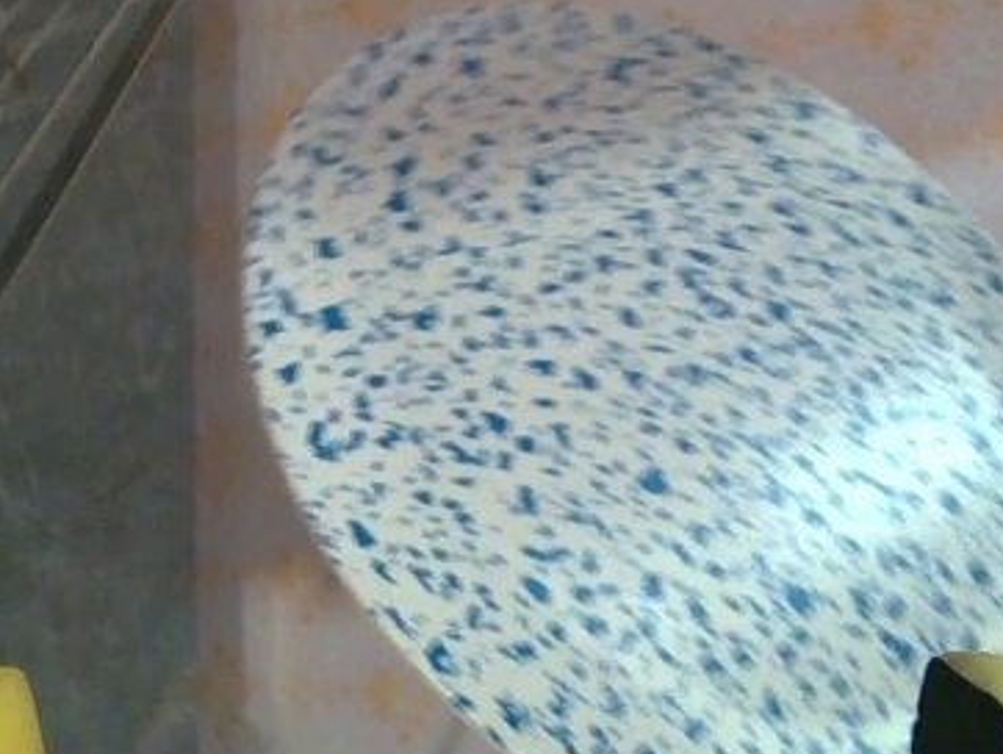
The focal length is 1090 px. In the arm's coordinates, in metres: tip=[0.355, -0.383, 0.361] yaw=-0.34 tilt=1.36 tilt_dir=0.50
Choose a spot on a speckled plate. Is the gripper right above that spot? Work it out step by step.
Speckled plate: at (680, 425)
Going straight down, the gripper lands: left of the picture
Gap right in the picture ~ 0.169 m
Gap up in the picture ~ 0.068 m
Picture right, in the arm's axes = (cos(yaw), sin(yaw)) = (cos(-0.34), sin(-0.34)) = (0.943, -0.333)
Picture up, in the arm's axes = (-sin(yaw), cos(yaw)) = (0.333, 0.943)
Move = gap right * picture right + gap up * picture up = 0.169 * (0.943, -0.333) + 0.068 * (0.333, 0.943) = (0.182, 0.008) m
Target = tip + move = (0.355, -0.383) + (0.182, 0.008) = (0.537, -0.375) m
Length of the move = sqrt(0.182**2 + 0.008**2) = 0.182 m
Lined up (within 0.02 m)? 0.182 >= 0.02, so no
